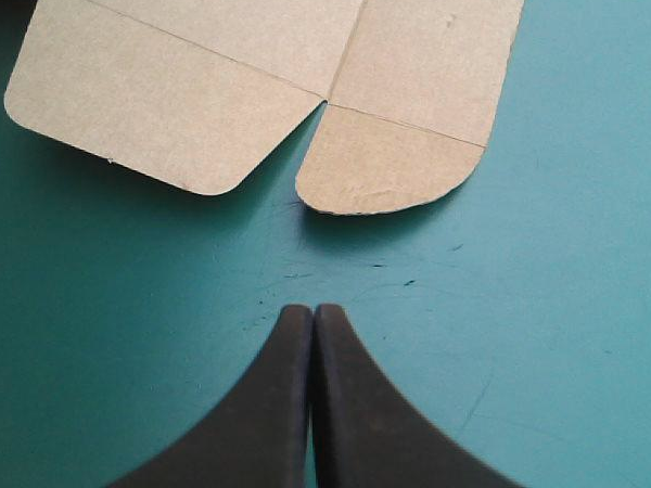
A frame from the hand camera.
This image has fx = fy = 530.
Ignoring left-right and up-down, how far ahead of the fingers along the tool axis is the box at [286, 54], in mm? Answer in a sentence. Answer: Ignoring sideways offset, the box at [286, 54] is ahead of the fingertips along the approach axis by 240 millimetres.
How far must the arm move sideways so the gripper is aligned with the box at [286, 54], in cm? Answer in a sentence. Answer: Measured sideways from the fingers, the position of the box at [286, 54] is 1.4 centimetres to the left.
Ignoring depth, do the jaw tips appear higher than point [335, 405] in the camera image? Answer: Yes.
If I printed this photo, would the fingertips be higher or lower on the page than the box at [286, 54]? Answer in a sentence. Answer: The fingertips are lower in the photo.
